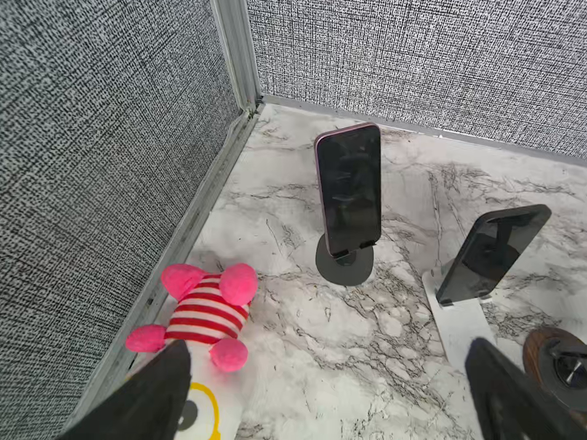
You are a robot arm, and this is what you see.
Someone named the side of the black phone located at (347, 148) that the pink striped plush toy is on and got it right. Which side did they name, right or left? left
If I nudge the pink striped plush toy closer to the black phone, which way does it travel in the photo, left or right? right
